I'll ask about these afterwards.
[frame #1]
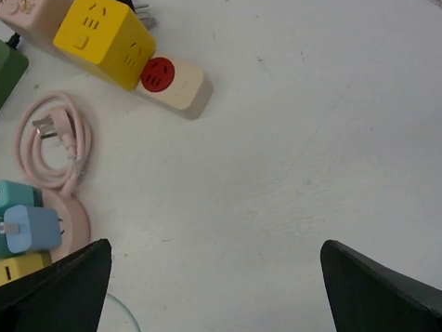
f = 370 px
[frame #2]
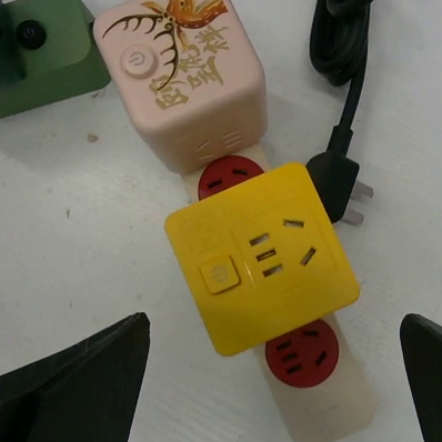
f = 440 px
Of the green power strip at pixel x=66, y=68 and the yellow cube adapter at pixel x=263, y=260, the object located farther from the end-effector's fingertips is the green power strip.
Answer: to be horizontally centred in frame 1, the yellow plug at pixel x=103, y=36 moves right.
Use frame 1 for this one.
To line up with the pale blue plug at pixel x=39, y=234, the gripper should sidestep left.
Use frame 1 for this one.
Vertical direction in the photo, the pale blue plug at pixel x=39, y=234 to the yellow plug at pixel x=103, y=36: up.
